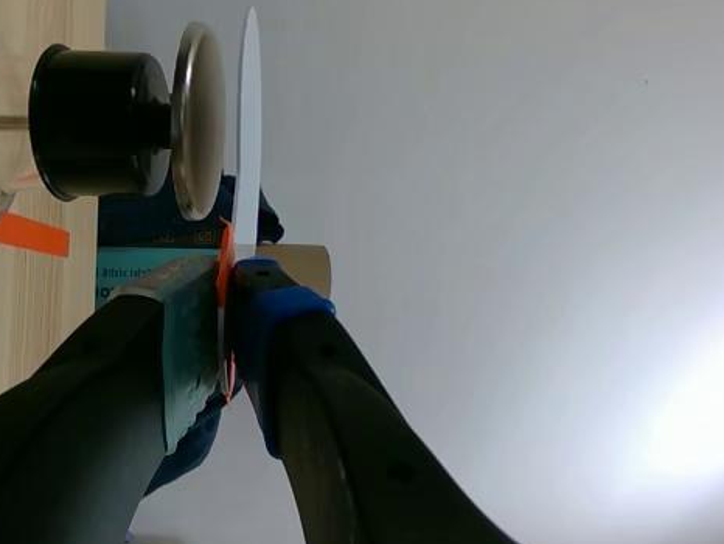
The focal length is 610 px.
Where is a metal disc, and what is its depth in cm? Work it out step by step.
Location: (198, 92)
Edge pixels: (198, 24), (198, 219)
Size in the image = 219 - 24 = 195 px
Real size ≈ 4.5 cm
Depth = focal length * real size / size in the image = 610 * 4.5 / 195 = 14.1 cm
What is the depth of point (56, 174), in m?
0.15
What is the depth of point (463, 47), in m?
0.93
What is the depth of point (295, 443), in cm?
9.1
